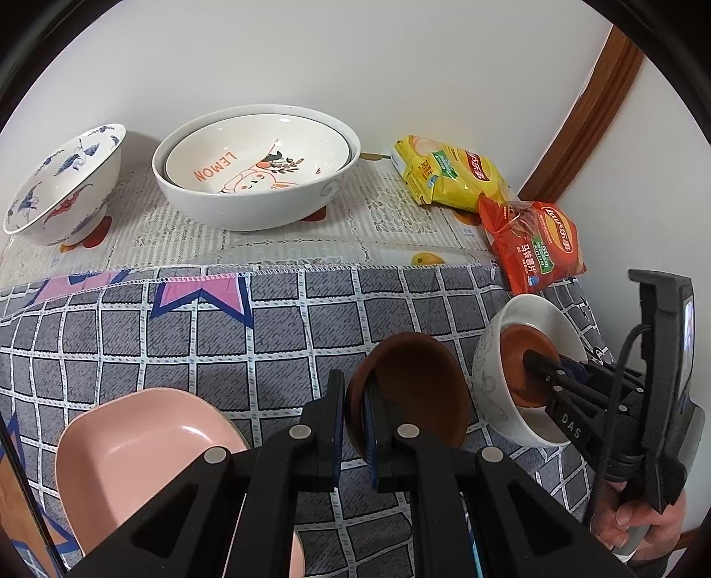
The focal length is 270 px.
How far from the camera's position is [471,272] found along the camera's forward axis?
0.831 ft

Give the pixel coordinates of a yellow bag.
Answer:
[449,178]

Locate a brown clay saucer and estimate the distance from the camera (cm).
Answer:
(413, 392), 13.5 cm

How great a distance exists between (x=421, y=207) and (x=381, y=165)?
0.092m

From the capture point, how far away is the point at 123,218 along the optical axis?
0.209 meters

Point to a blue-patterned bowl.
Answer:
(61, 187)

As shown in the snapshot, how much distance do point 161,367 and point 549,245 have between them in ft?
1.286

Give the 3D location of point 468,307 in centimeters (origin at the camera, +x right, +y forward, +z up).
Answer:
(11.0, 23.8, 0.2)

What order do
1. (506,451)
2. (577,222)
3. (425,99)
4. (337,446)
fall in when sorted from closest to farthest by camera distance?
1. (337,446)
2. (506,451)
3. (425,99)
4. (577,222)

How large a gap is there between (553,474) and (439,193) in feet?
1.050

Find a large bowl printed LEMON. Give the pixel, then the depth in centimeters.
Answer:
[258,159], 27.0 centimeters

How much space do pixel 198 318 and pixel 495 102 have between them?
489 millimetres

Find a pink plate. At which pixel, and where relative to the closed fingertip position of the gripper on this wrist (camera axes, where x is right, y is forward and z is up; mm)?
(141, 449), offset (-127, -17, -51)

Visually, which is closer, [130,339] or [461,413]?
[461,413]

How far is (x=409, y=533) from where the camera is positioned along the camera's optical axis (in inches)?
4.91

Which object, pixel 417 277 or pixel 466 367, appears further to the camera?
pixel 417 277

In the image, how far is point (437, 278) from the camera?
0.239m

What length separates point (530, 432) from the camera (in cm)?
13.0

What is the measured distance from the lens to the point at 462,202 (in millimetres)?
293

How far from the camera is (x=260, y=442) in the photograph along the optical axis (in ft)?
0.493

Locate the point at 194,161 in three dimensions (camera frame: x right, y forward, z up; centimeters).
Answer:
(-16.3, 22.2, 15.5)

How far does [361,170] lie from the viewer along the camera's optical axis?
319 mm
